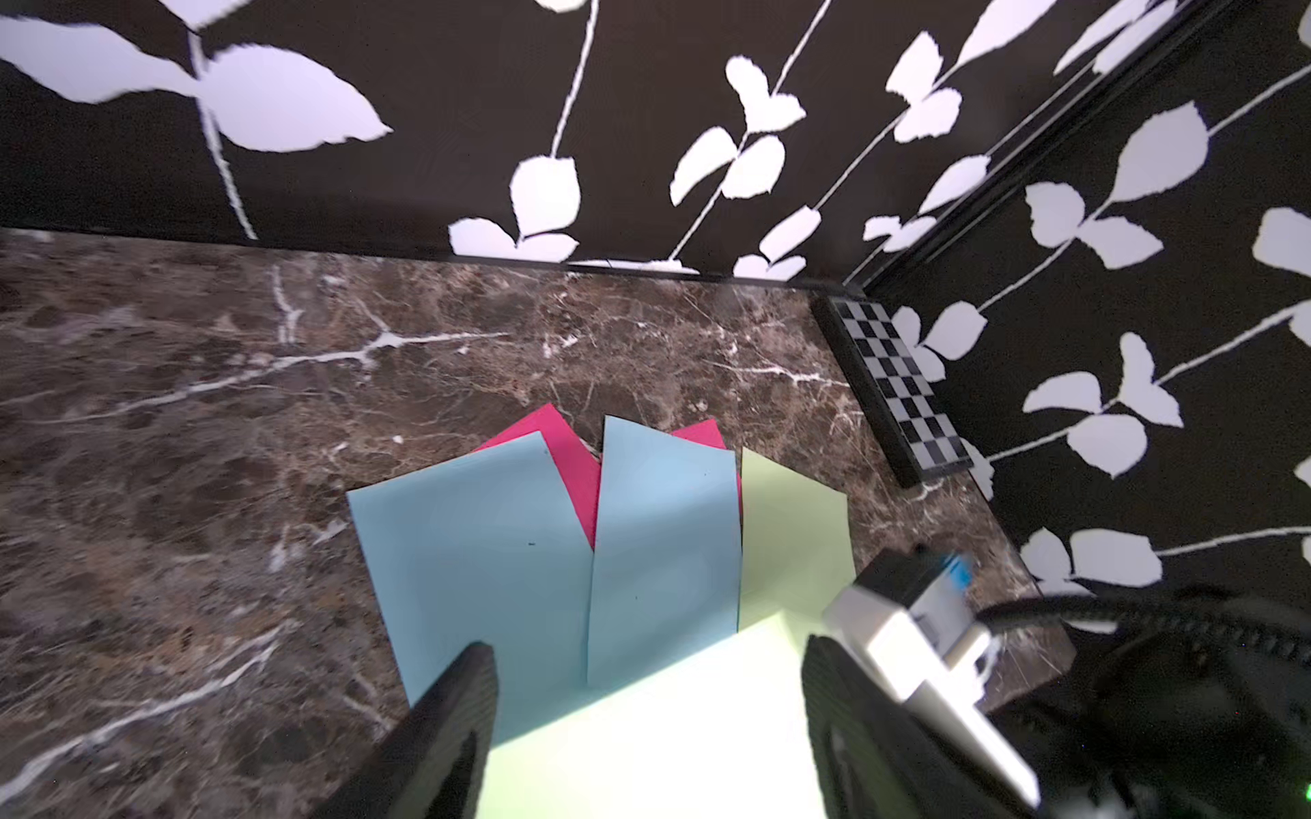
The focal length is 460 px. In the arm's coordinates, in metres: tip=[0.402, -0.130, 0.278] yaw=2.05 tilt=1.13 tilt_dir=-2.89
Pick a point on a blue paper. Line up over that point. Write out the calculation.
Blue paper: pixel (666, 567)
Where the gripper would land: (460, 713)
Error right in the image: about 0.149 m
Error up in the image: about 0.103 m
Image right, in the arm's axes = (cos(yaw), sin(yaw)) = (cos(2.05), sin(2.05)) = (-0.461, 0.887)
Image up, in the arm's axes = (-sin(yaw), cos(yaw)) = (-0.887, -0.461)
Move = error right * image right + error up * image up = 0.149 * (-0.461, 0.887) + 0.103 * (-0.887, -0.461) = (-0.160, 0.085) m
Target = tip + move = (0.402, -0.130) + (-0.160, 0.085) = (0.242, -0.045) m
Length of the move = sqrt((-0.160)^2 + 0.085^2) = 0.181 m
Already lined up (within 0.02 m)? 0.181 >= 0.02, so no
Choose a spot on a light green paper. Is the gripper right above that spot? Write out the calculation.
Light green paper: pixel (799, 567)
Where the gripper would land: (460, 713)
Error right in the image: about 0.302 m
Error up in the image: about 0.122 m
Image right, in the arm's axes = (cos(yaw), sin(yaw)) = (cos(2.05), sin(2.05)) = (-0.461, 0.887)
Image up, in the arm's axes = (-sin(yaw), cos(yaw)) = (-0.887, -0.461)
Move = error right * image right + error up * image up = 0.302 * (-0.461, 0.887) + 0.122 * (-0.887, -0.461) = (-0.247, 0.212) m
Target = tip + move = (0.402, -0.130) + (-0.247, 0.212) = (0.155, 0.082) m
Length of the move = sqrt((-0.247)^2 + 0.212^2) = 0.326 m
Lined up (within 0.02 m)? 0.326 >= 0.02, so no
